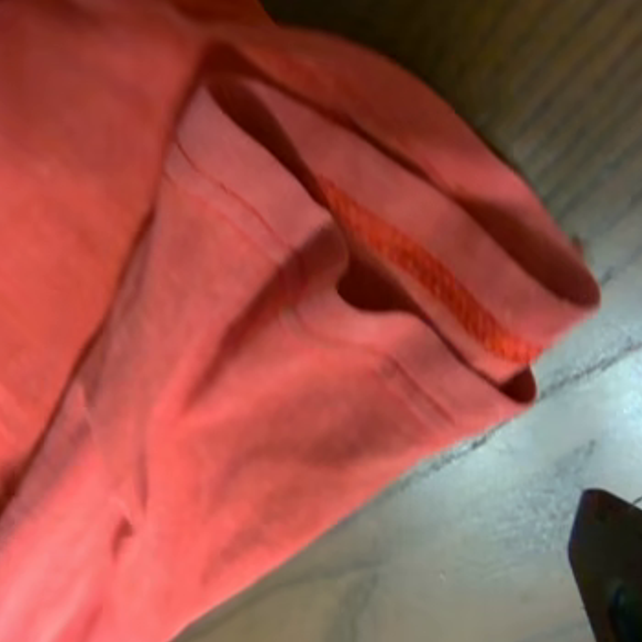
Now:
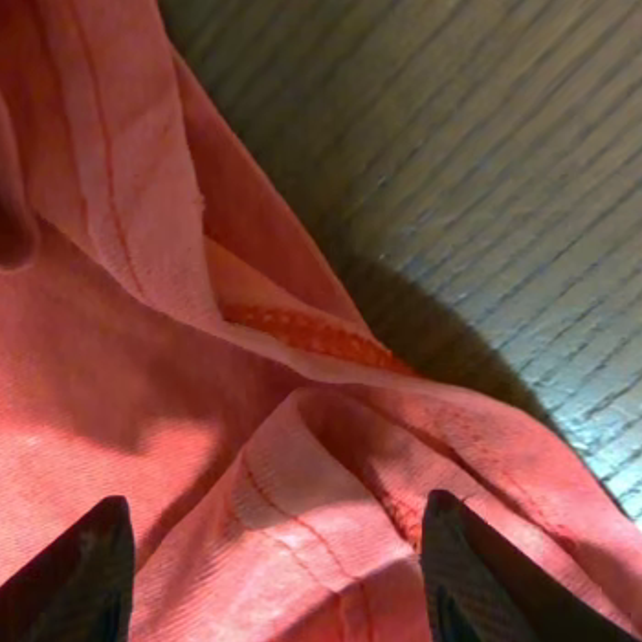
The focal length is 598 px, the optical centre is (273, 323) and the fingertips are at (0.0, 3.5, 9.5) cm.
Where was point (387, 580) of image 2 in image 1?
[319, 257]
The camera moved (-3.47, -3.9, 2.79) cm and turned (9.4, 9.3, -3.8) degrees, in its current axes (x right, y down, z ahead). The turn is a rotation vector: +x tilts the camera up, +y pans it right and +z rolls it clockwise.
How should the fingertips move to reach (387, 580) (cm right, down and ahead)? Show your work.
Same point in image 1: (319, 257)
Lens distortion: small
Without the rotation = (319, 257) rotated by (-9.4, -9.3, 3.8) degrees = (223, 355)
Disparity in y = 355 - 580 = -225 px
Pixels from centre = 355 - 323 = 32 px
Depth = (focal length * move down - pixels from centre * move ahead) / disparity = (598 * (-3.9) - 32 * 2.79) / (-225) = (-2332.2 - 89.28) / (-225) = -2421.48 / (-225) = 10.8 cm
Right of the camera = (x - centre x) * depth / focal length = (387 - 273) * 10.8 / 598 = 2.1 cm
Down from the camera = (y - centre y) * depth / focal length = (580 - 323) * 10.8 / 598 = 4.6 cm
From the fingertips = (right, down, depth) - fingertips = (2.1, 4.6, 10.8) - (0.0, 3.5, 9.5) = (2.1, 1.1, 1.3) cm
Is that point where the fingertips would close? maybe
